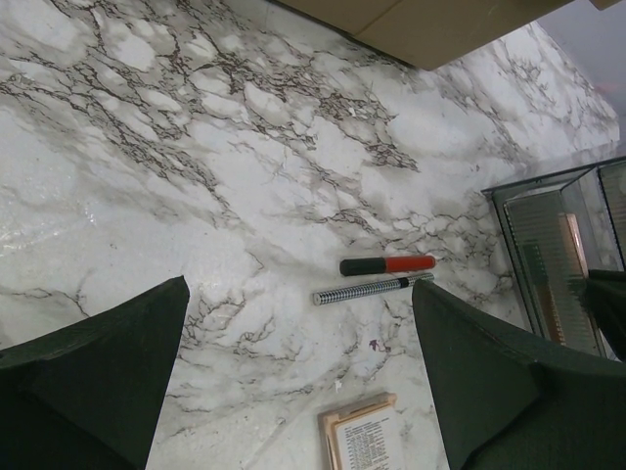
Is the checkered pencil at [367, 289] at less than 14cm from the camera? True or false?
False
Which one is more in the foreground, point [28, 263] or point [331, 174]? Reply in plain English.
Of the two, point [28, 263] and point [331, 174], the one nearest the camera is point [28, 263].
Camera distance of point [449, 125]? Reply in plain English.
The camera's distance to point [449, 125] comes out to 41.0cm.
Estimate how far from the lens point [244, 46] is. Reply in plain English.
Seen from the camera, point [244, 46] lies at a depth of 27.5cm.
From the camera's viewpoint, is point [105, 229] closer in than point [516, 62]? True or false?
True
